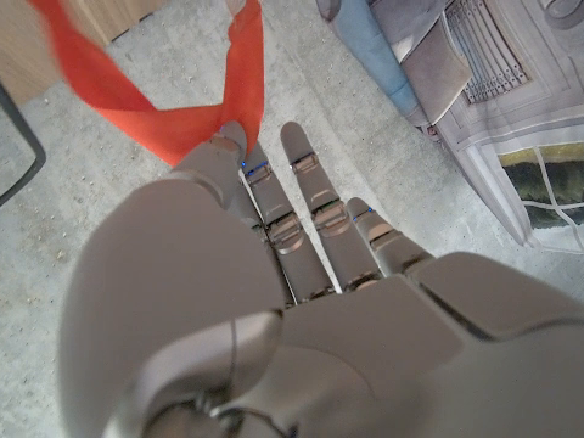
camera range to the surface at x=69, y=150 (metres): 0.549
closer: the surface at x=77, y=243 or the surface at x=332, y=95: surface at x=77, y=243
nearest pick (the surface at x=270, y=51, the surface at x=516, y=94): surface at x=516, y=94
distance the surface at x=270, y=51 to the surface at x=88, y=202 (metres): 0.528
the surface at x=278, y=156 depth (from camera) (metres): 0.682
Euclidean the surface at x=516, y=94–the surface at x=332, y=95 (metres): 0.365
